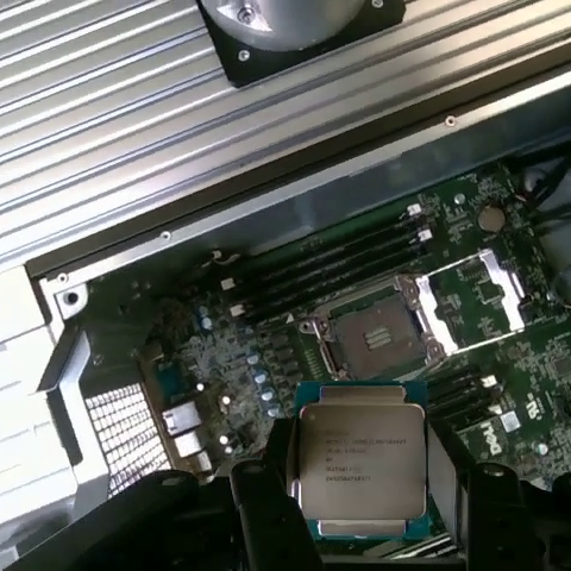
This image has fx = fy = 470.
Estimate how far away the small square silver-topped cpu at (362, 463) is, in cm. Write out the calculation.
Physical span ≈ 3.8 cm
Opposite edges: (361, 404), (363, 520)
Span in pixels = √((363 − 361)² + (520 − 404)²) = 116 px
Distance = focal length × physical span ÷ span in pixels = 470 × 3.8 ÷ 116 = 15.4 cm
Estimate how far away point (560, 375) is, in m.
0.348
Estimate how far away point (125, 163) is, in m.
0.388
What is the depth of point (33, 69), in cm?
39.4
